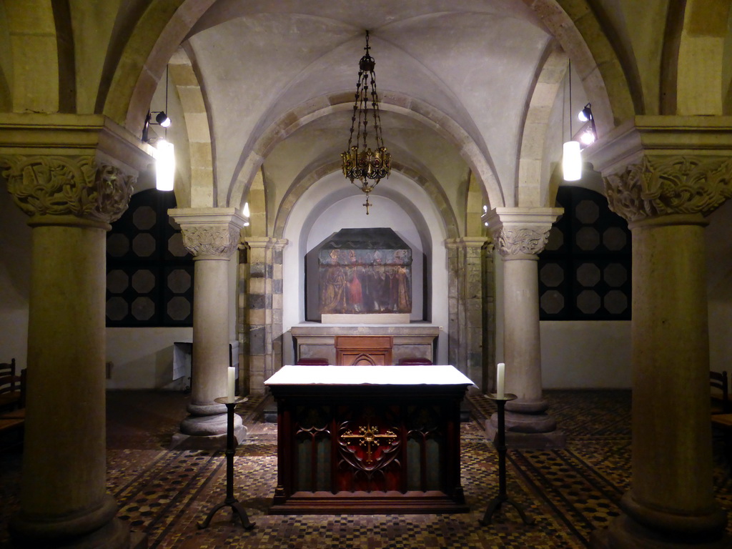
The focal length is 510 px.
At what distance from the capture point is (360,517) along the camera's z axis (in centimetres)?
408

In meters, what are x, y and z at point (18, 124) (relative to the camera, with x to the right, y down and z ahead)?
(-1.91, -0.83, 2.82)

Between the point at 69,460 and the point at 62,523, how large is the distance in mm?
327

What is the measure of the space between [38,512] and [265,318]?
6924mm

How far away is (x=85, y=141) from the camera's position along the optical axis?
9.48 ft

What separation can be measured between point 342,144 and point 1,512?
24.4 ft

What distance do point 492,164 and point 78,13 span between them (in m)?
4.59

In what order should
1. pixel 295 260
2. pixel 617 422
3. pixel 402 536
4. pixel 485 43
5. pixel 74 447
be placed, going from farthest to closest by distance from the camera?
1. pixel 295 260
2. pixel 617 422
3. pixel 485 43
4. pixel 402 536
5. pixel 74 447

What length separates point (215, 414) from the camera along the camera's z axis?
241 inches

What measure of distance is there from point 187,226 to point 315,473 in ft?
10.8

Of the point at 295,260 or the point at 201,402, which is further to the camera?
the point at 295,260

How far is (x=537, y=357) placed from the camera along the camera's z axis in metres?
6.16

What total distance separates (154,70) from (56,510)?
2.70 m

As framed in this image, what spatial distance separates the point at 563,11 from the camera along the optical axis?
11.0 feet

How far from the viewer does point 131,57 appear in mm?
3143

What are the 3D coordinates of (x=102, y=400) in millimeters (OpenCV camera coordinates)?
(-1611, 772, 3137)

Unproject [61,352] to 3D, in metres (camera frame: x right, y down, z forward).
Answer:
(-1.73, 0.44, 2.92)

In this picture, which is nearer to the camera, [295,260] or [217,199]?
[217,199]

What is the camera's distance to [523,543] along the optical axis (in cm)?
361

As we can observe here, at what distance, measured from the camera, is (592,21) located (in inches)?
129

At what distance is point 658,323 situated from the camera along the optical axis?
3.04 m

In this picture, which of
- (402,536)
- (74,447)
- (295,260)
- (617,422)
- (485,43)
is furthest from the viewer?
(295,260)

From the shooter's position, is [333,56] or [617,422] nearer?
[333,56]
